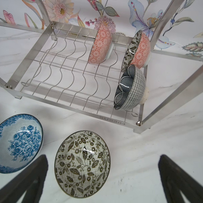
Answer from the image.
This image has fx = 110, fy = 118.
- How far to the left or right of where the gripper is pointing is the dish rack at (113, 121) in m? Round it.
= right: 0.03
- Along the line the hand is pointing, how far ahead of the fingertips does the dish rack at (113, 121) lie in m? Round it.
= 0.16
